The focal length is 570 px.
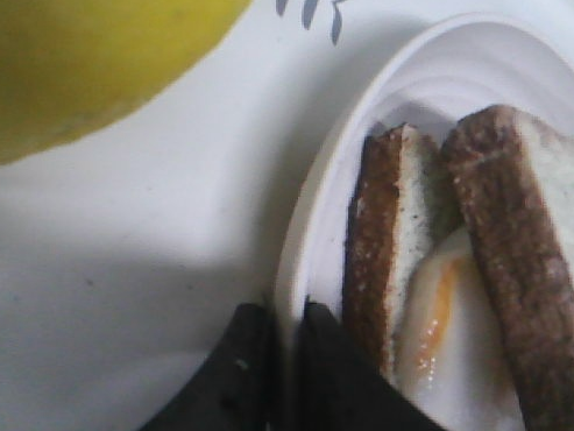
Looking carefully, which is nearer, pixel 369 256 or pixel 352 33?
pixel 369 256

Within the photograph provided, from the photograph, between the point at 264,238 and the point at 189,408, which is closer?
the point at 189,408

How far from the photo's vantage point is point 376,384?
0.085 m

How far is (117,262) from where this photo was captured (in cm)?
12.2

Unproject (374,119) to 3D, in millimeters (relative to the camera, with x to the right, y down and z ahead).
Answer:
(25, -27, 162)

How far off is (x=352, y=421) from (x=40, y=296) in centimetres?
6.7

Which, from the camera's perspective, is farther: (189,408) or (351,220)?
(351,220)

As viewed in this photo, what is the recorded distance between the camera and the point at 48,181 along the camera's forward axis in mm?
114

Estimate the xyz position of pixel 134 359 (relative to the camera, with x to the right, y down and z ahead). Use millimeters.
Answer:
(-33, 31, 122)

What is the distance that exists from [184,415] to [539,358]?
0.092 m

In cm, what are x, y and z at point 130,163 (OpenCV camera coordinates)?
(-3.5, -1.2, 12.7)

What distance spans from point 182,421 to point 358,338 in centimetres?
7.1

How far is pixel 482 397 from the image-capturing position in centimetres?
14.5

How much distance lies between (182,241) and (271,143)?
3.9 centimetres

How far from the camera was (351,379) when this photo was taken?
85mm

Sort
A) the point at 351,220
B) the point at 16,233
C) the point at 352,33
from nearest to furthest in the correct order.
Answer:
the point at 16,233
the point at 351,220
the point at 352,33

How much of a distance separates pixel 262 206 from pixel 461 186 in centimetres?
5.3

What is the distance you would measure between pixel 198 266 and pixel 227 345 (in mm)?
38

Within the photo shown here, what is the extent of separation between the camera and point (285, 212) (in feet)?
0.511

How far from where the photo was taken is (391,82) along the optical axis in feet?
0.528

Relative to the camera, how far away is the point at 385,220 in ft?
0.481

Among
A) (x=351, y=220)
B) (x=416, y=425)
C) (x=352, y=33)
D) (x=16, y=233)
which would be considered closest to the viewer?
(x=416, y=425)

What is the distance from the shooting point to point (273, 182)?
6.06 inches
